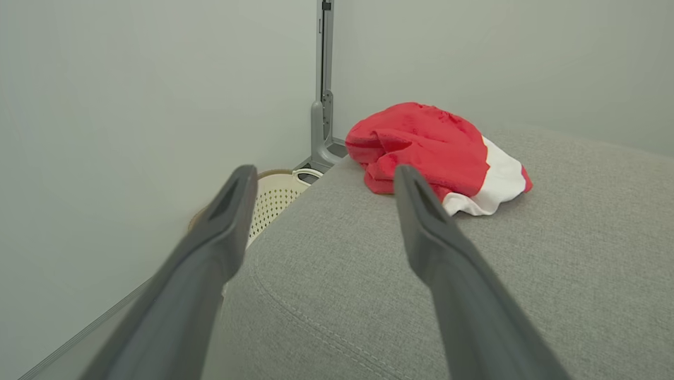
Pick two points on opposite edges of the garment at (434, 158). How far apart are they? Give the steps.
Actual size ≈ 20.2 cm
Edges: (348, 134), (532, 186)
Apparent size = √((532 − 348)² + (186 − 134)²) = 191 px
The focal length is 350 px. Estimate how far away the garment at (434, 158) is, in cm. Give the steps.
Distance from the camera = focal length × actual size ÷ apparent size = 350 × 20.2 ÷ 191 = 37.0 cm
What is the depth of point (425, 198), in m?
0.089
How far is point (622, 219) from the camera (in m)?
0.321
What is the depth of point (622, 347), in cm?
22.4
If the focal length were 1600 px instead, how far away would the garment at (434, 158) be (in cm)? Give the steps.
Distance from the camera = focal length × actual size ÷ apparent size = 1600 × 20.2 ÷ 191 = 169.2 cm
